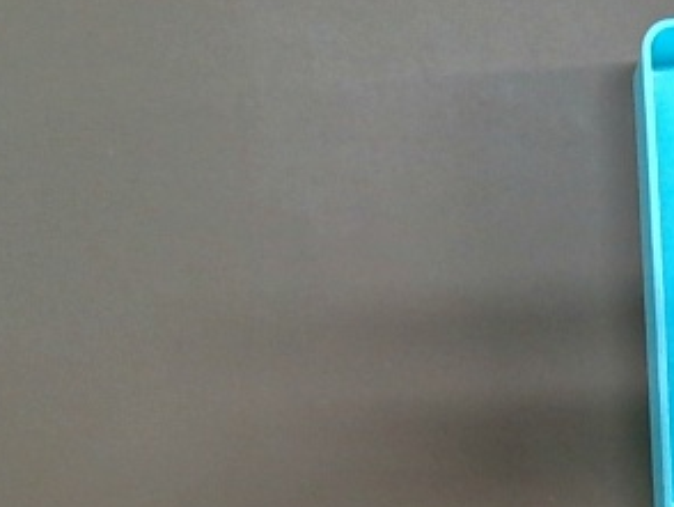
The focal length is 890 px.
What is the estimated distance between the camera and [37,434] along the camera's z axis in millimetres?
609

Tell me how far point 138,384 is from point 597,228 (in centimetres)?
30.5

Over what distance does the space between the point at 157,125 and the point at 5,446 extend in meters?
0.231

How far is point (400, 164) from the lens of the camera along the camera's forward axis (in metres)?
0.545

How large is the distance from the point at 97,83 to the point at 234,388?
207 mm

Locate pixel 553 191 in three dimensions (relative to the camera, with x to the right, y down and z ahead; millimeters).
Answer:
(132, -38, 529)

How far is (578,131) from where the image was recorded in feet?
1.714

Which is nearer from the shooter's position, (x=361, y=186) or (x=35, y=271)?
(x=361, y=186)

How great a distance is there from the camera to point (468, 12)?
0.528 meters

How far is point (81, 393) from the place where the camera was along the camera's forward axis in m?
0.600

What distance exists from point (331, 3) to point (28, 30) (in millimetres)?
188

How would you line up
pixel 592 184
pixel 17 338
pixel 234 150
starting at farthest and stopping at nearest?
pixel 17 338 → pixel 234 150 → pixel 592 184

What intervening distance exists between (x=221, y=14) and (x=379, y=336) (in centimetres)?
21.9

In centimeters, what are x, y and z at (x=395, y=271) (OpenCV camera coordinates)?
(3.8, 1.1, 55.3)

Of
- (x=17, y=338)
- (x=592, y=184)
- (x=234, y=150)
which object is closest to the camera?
(x=592, y=184)

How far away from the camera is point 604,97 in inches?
20.37

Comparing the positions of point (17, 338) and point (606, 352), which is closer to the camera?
point (606, 352)

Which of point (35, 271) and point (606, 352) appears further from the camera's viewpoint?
point (35, 271)

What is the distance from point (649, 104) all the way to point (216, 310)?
0.298m

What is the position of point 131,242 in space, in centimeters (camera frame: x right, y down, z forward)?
(-12.5, -0.7, 58.3)

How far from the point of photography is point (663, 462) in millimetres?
437

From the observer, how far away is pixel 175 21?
563mm

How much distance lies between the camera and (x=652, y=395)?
496mm
